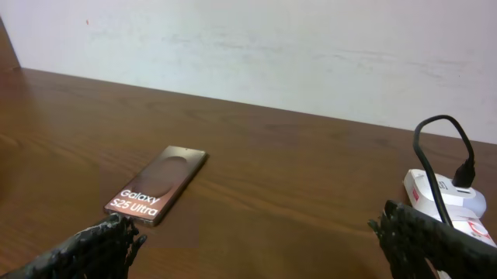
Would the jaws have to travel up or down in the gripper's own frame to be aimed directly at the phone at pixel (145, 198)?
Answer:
Down
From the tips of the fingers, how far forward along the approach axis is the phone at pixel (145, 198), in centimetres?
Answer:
19.5 cm
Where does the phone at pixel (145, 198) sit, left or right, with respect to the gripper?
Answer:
Left
